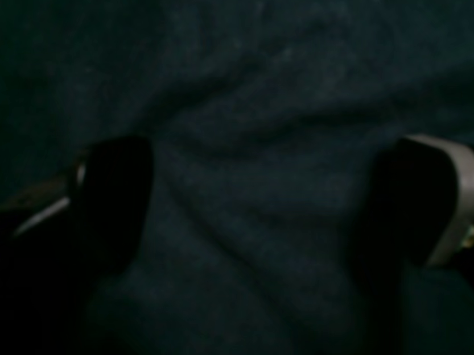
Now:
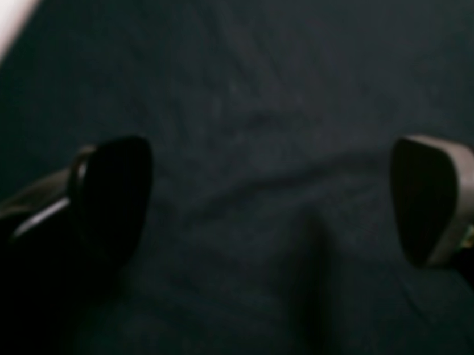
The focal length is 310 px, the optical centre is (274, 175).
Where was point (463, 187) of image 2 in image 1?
on the gripper
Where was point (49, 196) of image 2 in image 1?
on the gripper
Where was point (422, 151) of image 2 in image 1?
on the gripper
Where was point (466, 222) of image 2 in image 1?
on the gripper
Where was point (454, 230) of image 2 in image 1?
on the gripper
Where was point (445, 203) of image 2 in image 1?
on the gripper
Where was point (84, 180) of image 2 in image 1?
on the gripper
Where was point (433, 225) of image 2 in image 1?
on the gripper
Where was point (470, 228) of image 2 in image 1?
on the gripper
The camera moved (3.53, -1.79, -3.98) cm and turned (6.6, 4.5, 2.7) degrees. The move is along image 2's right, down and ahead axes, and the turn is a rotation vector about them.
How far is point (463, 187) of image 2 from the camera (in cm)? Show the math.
Same point in image 1: it moves with the camera, so can't triangulate
Depth ≈ 6.2 cm
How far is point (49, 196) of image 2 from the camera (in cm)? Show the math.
Same point in image 1: it moves with the camera, so can't triangulate
Depth ≈ 6.5 cm
